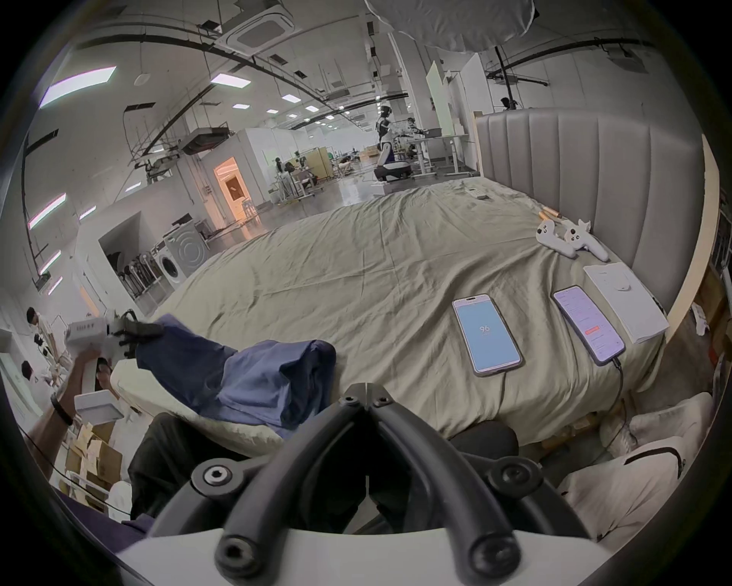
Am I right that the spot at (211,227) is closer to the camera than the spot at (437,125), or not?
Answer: No
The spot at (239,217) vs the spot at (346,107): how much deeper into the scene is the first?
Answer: Roughly 114 cm
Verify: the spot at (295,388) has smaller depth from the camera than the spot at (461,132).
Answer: Yes
